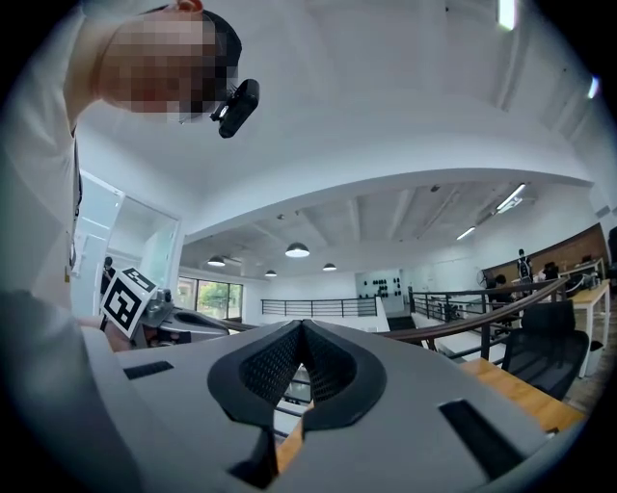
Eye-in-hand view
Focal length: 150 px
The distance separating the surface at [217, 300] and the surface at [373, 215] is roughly 7.32 meters.
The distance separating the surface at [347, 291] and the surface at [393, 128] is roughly 6.42 meters.
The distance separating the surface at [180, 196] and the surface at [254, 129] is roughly 1.60 meters.
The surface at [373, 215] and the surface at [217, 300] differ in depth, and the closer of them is the surface at [373, 215].
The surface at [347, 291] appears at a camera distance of 6.56 meters.
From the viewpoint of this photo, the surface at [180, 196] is 1.83 meters away.
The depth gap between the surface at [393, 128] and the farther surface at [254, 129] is 0.66 meters.
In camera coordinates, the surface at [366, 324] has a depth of 5.63 meters.
